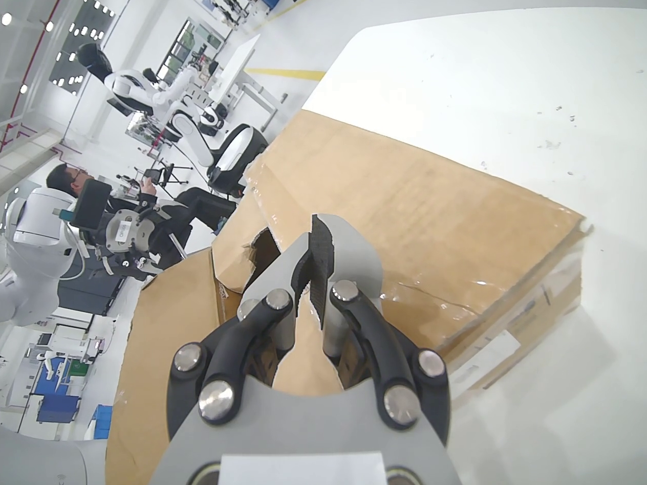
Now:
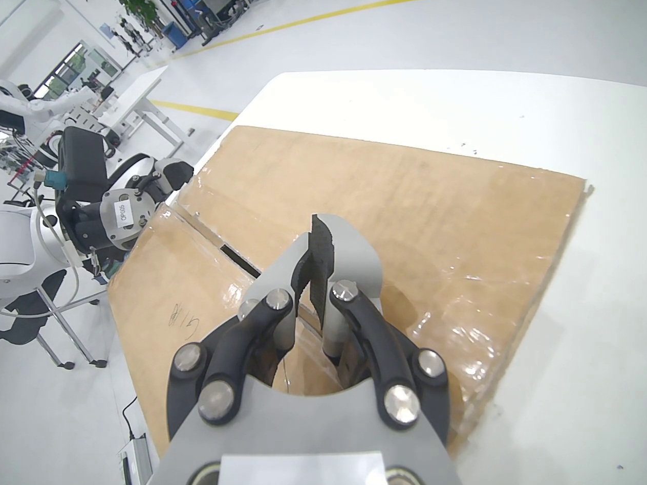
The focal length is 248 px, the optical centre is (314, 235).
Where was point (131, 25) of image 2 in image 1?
out of view
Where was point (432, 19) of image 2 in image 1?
out of view
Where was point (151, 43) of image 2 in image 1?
[247, 8]
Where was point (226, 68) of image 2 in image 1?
[316, 23]
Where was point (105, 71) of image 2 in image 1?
[211, 45]
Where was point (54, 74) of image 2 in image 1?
[170, 54]
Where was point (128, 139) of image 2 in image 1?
[233, 109]
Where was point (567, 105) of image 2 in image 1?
out of view
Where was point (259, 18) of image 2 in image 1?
out of view
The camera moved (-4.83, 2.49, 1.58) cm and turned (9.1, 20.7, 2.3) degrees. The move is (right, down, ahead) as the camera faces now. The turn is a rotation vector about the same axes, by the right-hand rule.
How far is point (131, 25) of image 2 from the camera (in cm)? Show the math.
In image 1: out of view, so can't triangulate
Depth ~ 501.0 cm
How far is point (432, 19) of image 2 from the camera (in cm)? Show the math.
In image 1: out of view, so can't triangulate
Depth ~ 146.4 cm
